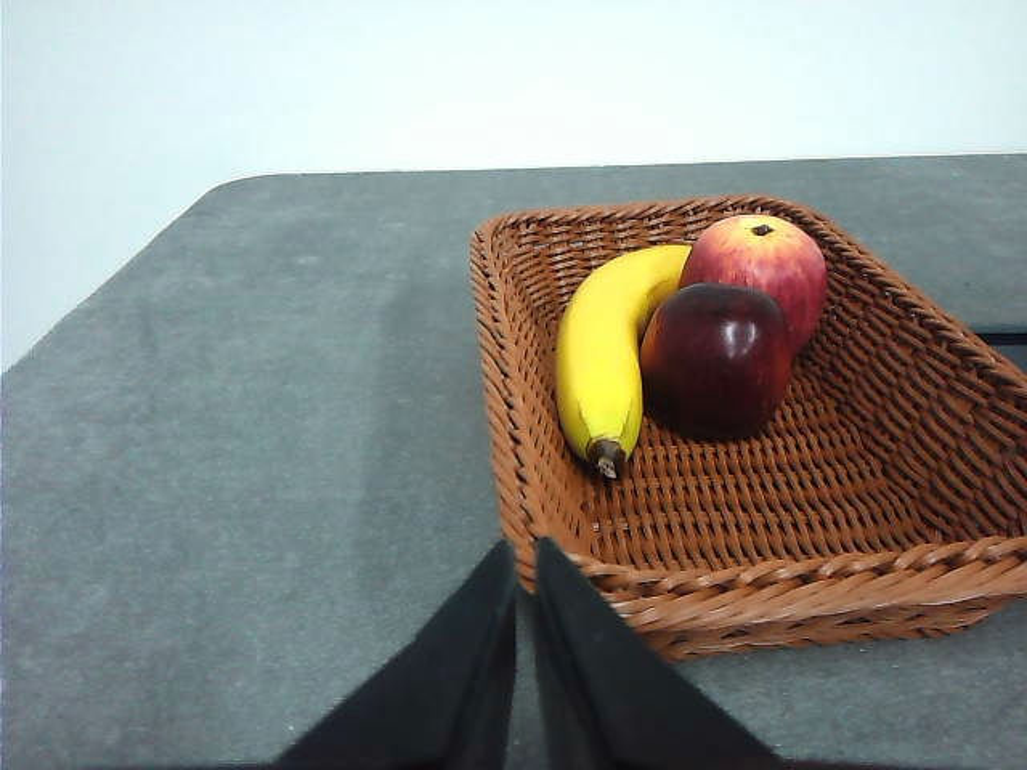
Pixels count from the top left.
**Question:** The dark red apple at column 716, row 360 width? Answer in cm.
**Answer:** 6.3 centimetres

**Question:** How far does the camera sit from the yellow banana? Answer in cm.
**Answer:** 33.7 centimetres

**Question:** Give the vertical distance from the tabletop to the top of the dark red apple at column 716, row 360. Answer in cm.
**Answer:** 7.3 centimetres

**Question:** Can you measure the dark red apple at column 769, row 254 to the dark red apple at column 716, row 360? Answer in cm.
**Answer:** 7.4 centimetres

